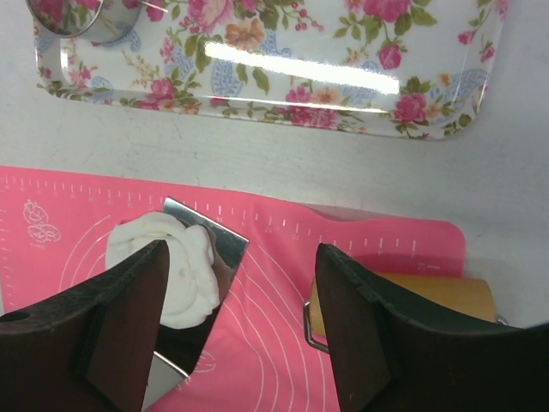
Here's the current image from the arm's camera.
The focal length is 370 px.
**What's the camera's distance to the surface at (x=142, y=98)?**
roughly 9.9 inches

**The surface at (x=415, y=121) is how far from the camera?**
roughly 8.3 inches

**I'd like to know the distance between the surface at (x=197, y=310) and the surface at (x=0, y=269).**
roughly 8.8 inches

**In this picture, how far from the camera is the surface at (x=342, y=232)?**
roughly 9.3 inches

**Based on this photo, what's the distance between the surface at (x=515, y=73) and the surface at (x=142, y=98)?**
roughly 8.7 inches

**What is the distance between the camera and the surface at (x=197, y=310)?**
roughly 10.8 inches

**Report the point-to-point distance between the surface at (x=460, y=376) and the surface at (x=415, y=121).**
roughly 7.1 inches

